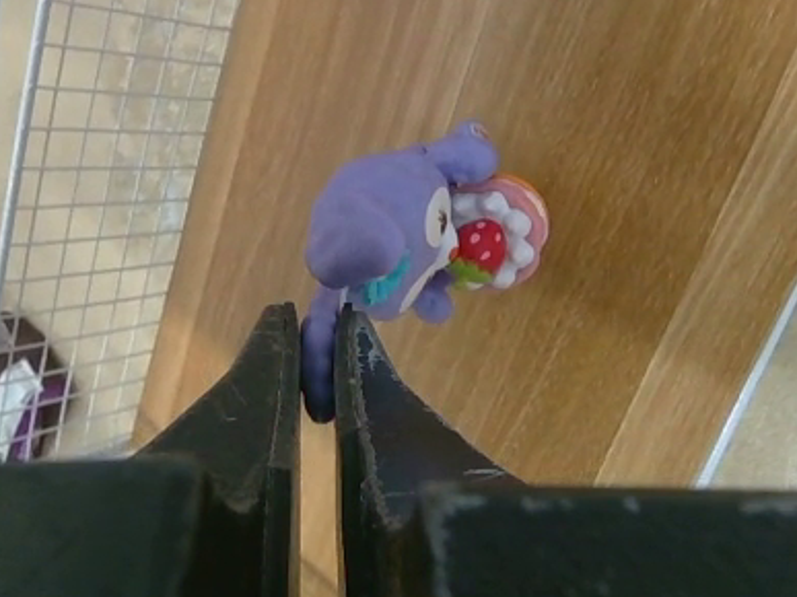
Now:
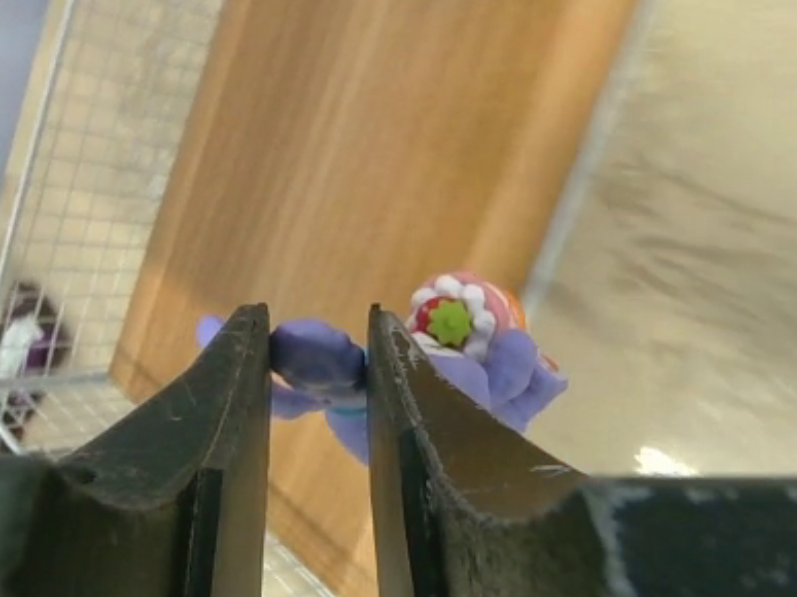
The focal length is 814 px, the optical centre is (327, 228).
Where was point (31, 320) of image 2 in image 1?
[34, 370]
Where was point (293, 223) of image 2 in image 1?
hidden
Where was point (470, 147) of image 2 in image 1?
[644, 204]
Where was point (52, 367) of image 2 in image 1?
[65, 423]
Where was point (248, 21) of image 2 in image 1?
[285, 1]
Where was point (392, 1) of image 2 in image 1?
out of view
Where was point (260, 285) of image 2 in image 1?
hidden
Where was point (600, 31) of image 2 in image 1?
out of view
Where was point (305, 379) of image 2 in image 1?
moved
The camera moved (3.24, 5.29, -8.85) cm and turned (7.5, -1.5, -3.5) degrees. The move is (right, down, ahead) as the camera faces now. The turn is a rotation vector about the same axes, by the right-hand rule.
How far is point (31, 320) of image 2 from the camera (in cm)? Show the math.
Match in image 1: (34, 370)
Lens distortion: small
Corrected for the turn = (34, 370) rotated by (-7.5, 1.5, 3.5) degrees = (38, 463)
Disparity in y = 463 - 320 = 143 px
Pixels from centre = 463 - 228 = 235 px
Depth = (focal length * move down - pixels from centre * move ahead) / disparity = (814 * 5.29 - 235 * (-8.85)) / 143 = (4306.06 - (-2079.75)) / 143 = 6385.81 / 143 = 44.7 cm
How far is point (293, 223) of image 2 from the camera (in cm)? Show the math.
Match in image 1: hidden, so can't triangulate
Depth by eye ≈ 33.4 cm
